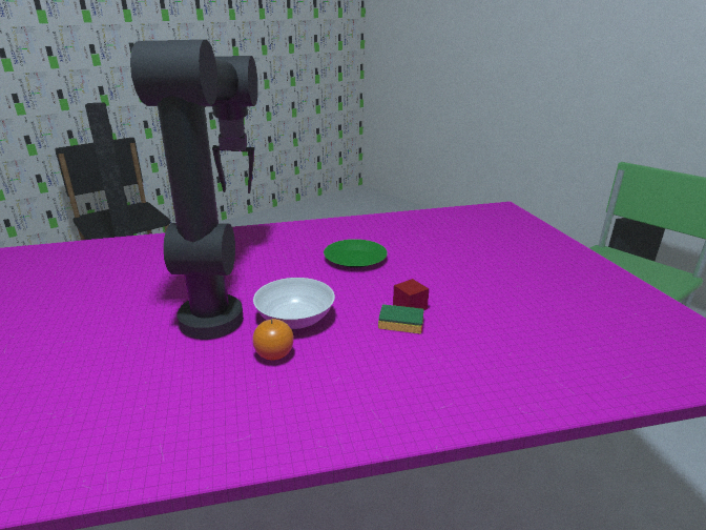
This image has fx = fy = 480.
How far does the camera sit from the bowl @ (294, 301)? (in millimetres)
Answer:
approx. 1059 mm
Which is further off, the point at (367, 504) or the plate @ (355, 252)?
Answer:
the point at (367, 504)
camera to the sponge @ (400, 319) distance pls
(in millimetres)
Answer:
approx. 973 mm
